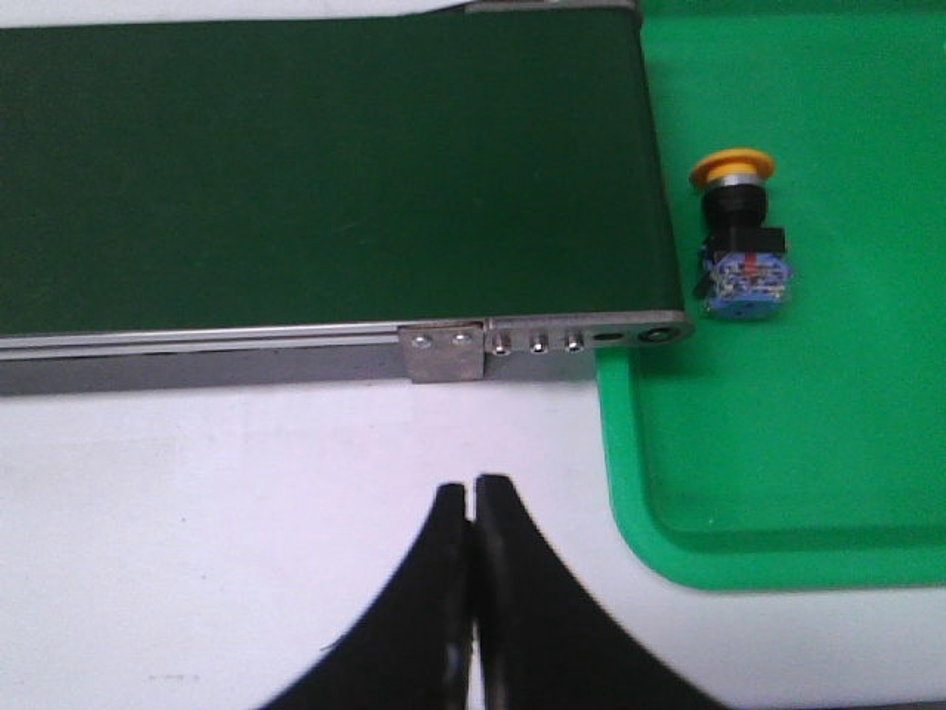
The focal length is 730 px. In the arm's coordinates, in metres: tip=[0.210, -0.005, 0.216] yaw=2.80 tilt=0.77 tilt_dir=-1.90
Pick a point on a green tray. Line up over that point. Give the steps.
Green tray: at (828, 445)
Spot straight below the gripper: (497, 612)
Error right in the image ≈ 0.147 m
Error up in the image ≈ 0.066 m
Image right, in the arm's axes = (cos(yaw), sin(yaw)) = (cos(2.80), sin(2.80)) = (-0.942, 0.335)
Image up, in the arm's axes = (-sin(yaw), cos(yaw)) = (-0.335, -0.942)
Move = error right × image right + error up × image up = 0.147 × (-0.942, 0.335) + 0.066 × (-0.335, -0.942) = (-0.161, -0.013) m
Goal = tip + move = (0.210, -0.005) + (-0.161, -0.013) = (0.049, -0.018) m
Length of the move = √((-0.161)² + (-0.013)²) = 0.162 m
Lined up already (within 0.02 m)? 0.162 ≥ 0.02, so no
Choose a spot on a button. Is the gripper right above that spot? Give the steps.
Button: at (738, 235)
Spot straight below the gripper: (497, 612)
Error right in the image ≈ 0.112 m
Error up in the image ≈ 0.152 m
Image right, in the arm's axes = (cos(yaw), sin(yaw)) = (cos(2.80), sin(2.80)) = (-0.942, 0.335)
Image up, in the arm's axes = (-sin(yaw), cos(yaw)) = (-0.335, -0.942)
Move = error right × image right + error up × image up = 0.112 × (-0.942, 0.335) + 0.152 × (-0.335, -0.942) = (-0.156, -0.106) m
Goal = tip + move = (0.210, -0.005) + (-0.156, -0.106) = (0.054, -0.111) m
Length of the move = √((-0.156)² + (-0.106)²) = 0.189 m
Lined up (within 0.02 m)? 0.189 ≥ 0.02, so no
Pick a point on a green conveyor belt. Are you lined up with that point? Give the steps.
Green conveyor belt: at (312, 164)
Spot straight below the gripper: (497, 612)
Error right in the image ≈ -0.068 m
Error up in the image ≈ 0.166 m
Image right, in the arm's axes = (cos(yaw), sin(yaw)) = (cos(2.80), sin(2.80)) = (-0.942, 0.335)
Image up, in the arm's axes = (-sin(yaw), cos(yaw)) = (-0.335, -0.942)
Move = error right × image right + error up × image up = -0.068 × (-0.942, 0.335) + 0.166 × (-0.335, -0.942) = (0.008, -0.179) m
Goal = tip + move = (0.210, -0.005) + (0.008, -0.179) = (0.218, -0.184) m
Length of the move = √(0.008² + (-0.179)²) = 0.179 m
Lined up (within 0.02 m)? 0.179 ≥ 0.02, so no
